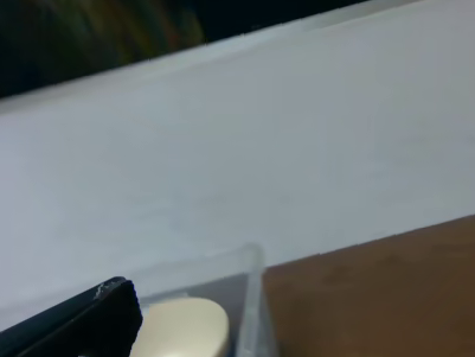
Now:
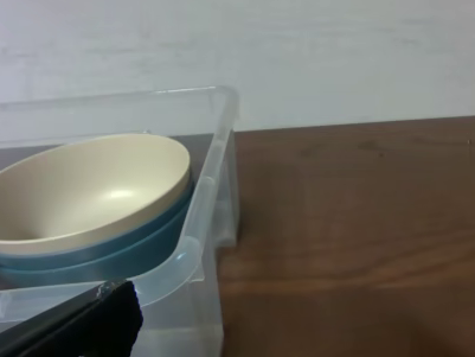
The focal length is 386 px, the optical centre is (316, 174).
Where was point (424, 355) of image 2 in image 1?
out of view
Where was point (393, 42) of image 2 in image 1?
[392, 163]
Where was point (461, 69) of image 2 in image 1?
[460, 173]
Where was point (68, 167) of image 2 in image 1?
hidden
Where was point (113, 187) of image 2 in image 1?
[162, 354]
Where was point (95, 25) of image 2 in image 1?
[134, 200]
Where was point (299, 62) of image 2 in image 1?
[312, 197]
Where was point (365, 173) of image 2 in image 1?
[392, 292]
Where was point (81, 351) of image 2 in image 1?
on the gripper
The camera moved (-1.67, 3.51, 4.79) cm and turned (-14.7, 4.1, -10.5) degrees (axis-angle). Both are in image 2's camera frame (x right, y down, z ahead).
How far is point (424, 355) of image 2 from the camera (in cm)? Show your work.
In image 1: out of view, so can't triangulate
Depth by eye ~ 26.5 cm
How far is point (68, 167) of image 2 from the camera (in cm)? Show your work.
In image 1: hidden, so can't triangulate
Depth by eye ~ 35.0 cm
